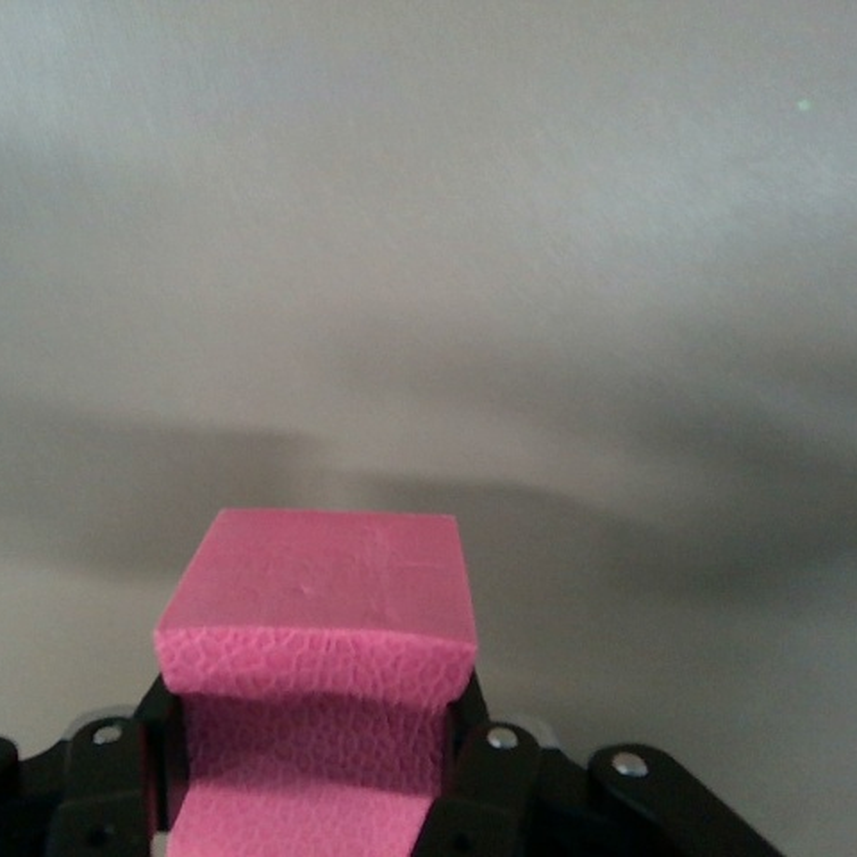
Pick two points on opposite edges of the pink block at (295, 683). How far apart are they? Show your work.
Actual span ≈ 5.7 cm
Edges: (166, 683), (466, 683)
Span in pixels = 466 - 166 = 300 px
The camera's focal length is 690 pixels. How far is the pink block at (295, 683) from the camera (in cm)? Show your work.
Depth = focal length × actual span / span in pixels = 690 × 5.7 / 300 = 13.1 cm
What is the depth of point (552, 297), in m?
0.240
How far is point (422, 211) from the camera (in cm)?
23.1
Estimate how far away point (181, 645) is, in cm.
12.8
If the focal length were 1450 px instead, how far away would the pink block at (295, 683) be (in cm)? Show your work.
Depth = focal length × actual span / span in pixels = 1450 × 5.7 / 300 = 27.6 cm
